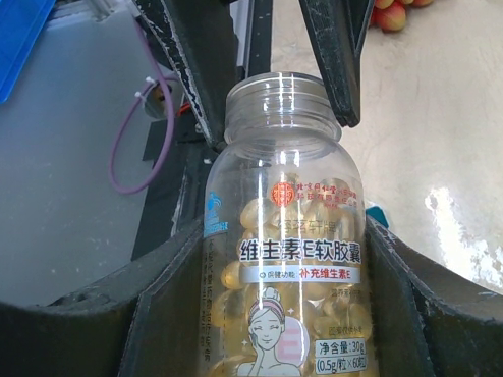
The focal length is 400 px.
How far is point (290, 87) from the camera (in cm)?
12.2
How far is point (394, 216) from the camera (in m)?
0.394
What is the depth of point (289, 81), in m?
0.122
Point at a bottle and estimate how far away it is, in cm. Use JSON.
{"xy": [286, 342], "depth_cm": 9.3}
